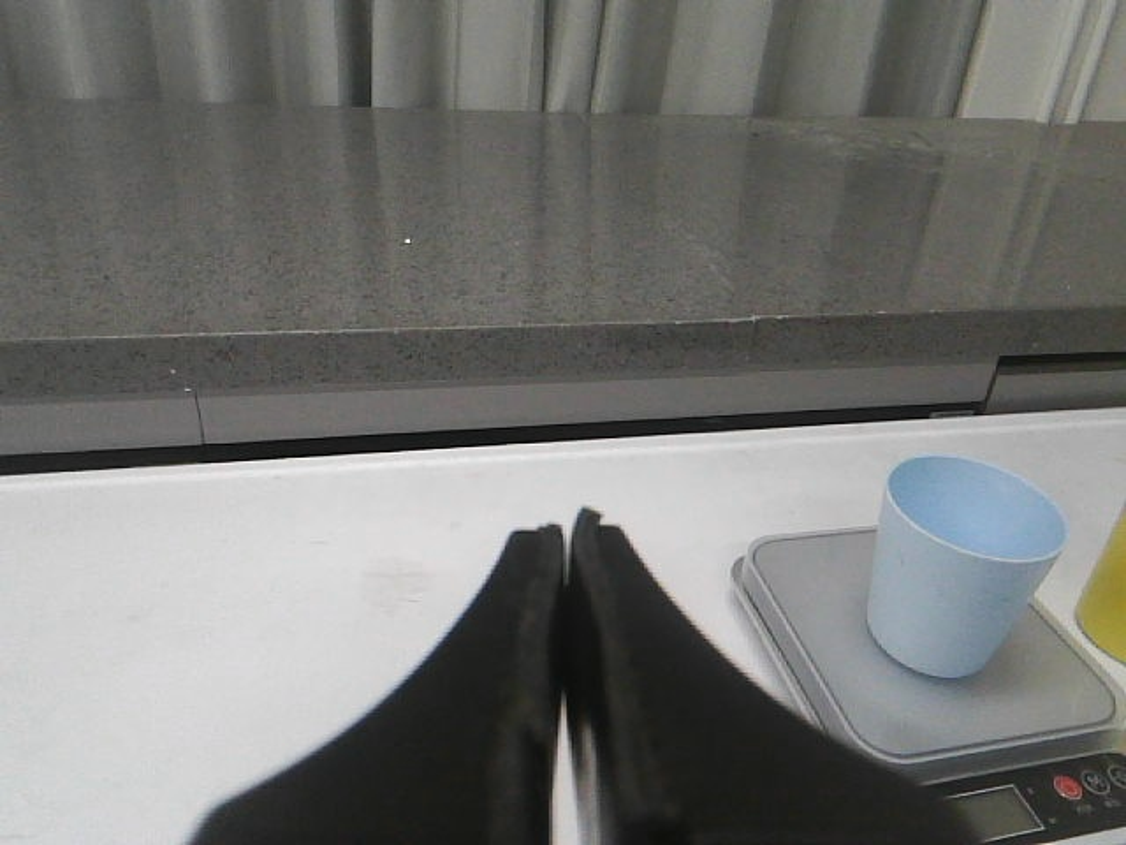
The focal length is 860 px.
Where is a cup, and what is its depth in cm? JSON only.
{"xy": [959, 602], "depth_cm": 36.6}
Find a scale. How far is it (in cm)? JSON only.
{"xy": [1014, 740], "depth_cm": 37.4}
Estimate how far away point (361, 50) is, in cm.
106.6
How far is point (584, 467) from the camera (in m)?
0.59
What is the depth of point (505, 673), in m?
0.08
